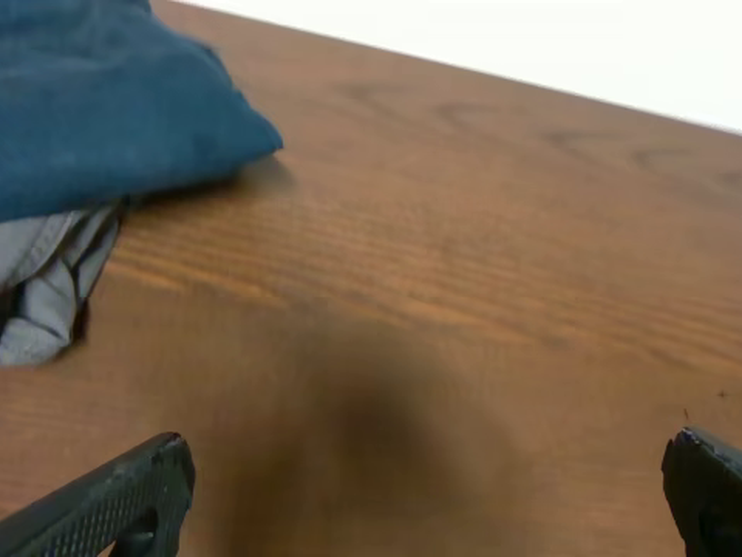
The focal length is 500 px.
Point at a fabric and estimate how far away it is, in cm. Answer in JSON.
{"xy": [16, 269], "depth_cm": 23.1}
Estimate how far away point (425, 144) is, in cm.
43.6
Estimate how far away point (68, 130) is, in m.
0.240
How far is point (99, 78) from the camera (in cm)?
25.7
